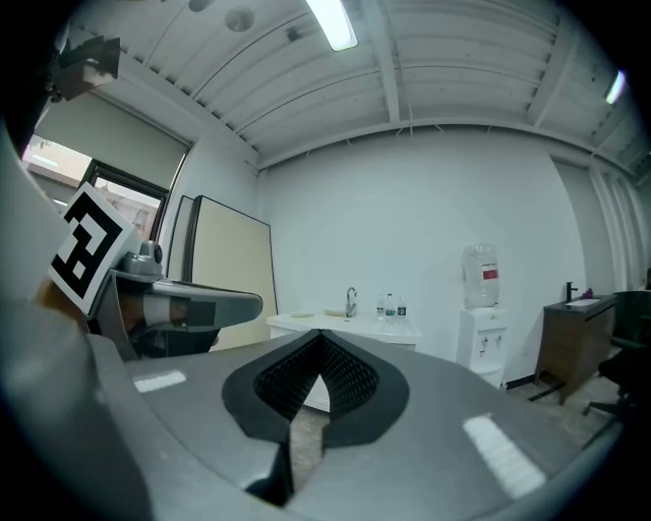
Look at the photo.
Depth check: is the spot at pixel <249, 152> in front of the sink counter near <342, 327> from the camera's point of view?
nope

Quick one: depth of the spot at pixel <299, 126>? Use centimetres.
Roughly 155.9cm.

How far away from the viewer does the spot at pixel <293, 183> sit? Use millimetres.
It's roughly 1891mm from the lens.

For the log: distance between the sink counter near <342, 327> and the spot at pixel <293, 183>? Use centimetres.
Estimated: 179.0cm.

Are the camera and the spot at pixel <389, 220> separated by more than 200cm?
nope

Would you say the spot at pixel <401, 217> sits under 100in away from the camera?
yep

